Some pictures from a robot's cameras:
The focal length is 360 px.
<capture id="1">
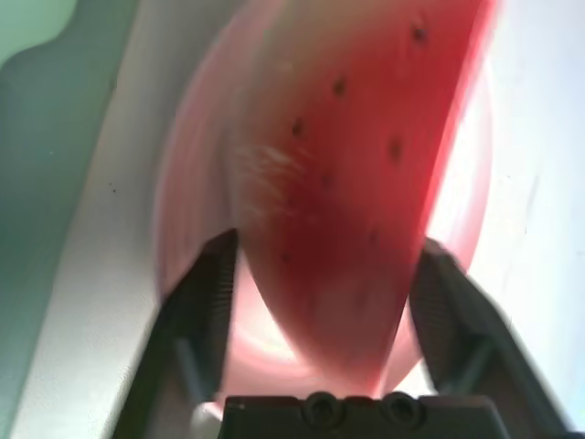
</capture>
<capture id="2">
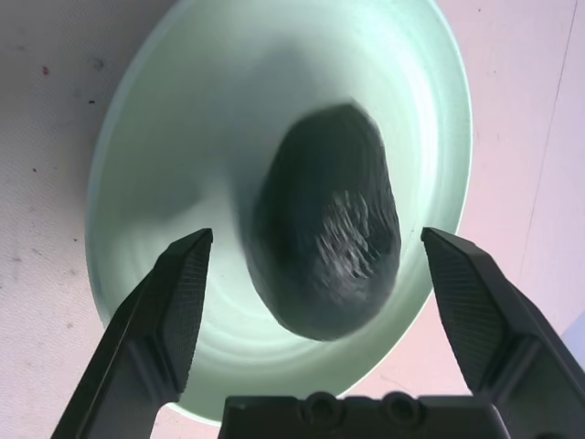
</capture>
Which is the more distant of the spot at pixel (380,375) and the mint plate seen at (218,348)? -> spot at pixel (380,375)
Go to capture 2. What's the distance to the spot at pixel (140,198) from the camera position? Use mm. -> 122
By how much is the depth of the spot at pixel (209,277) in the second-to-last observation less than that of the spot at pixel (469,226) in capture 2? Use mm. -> 149
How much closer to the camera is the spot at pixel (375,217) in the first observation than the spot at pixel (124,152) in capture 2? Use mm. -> 21
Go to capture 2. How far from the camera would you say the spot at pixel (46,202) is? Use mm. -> 108
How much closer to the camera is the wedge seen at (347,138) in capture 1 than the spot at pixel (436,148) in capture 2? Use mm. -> 97
